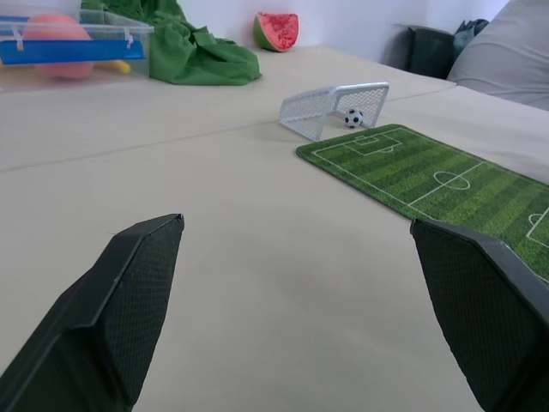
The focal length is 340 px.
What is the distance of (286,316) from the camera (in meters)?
0.158

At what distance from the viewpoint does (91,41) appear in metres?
0.364

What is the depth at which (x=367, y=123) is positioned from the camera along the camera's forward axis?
414mm

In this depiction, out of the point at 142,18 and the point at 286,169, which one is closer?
the point at 286,169

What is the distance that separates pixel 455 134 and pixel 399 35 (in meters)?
0.694

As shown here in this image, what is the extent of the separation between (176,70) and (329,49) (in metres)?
0.560

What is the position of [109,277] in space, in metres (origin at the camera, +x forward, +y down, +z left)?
(0.063, 0.013, 0.031)

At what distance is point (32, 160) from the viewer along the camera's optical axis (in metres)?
0.242

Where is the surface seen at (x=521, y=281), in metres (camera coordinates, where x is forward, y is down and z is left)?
(0.063, 0.014, -0.047)

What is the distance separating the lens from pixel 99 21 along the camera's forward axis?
0.511 metres

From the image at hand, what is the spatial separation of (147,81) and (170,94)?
56 mm

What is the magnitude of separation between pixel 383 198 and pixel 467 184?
0.348 feet

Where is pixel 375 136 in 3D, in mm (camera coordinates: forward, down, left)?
(386, -80, -116)

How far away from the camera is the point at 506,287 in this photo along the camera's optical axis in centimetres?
6.3

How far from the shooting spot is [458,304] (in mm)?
77

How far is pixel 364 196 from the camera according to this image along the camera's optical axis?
271mm

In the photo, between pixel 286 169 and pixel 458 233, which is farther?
pixel 286 169

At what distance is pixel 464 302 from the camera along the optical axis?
7.4 centimetres

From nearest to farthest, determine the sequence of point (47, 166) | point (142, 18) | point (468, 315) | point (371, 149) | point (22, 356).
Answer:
point (22, 356) < point (468, 315) < point (47, 166) < point (371, 149) < point (142, 18)

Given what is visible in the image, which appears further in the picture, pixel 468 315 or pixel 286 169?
pixel 286 169

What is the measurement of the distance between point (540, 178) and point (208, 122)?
1.178ft

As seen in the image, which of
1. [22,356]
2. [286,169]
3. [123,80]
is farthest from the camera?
[123,80]

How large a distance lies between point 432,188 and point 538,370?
0.858 feet
